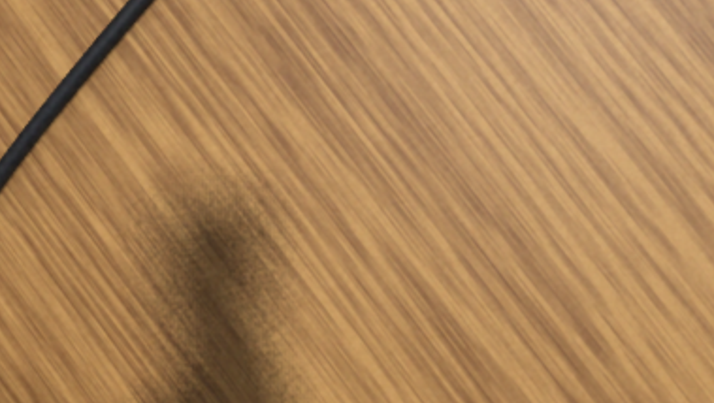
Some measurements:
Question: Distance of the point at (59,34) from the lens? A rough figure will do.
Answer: Around 32 cm.

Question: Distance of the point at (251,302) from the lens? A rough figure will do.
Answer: Around 33 cm.

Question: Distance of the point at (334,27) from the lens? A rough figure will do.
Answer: Around 32 cm.

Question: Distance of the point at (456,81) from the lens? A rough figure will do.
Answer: Around 32 cm.

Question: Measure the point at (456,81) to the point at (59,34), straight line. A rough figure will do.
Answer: Close to 15 cm.

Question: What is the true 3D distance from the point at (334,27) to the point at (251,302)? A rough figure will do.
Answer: The distance is about 10 cm.

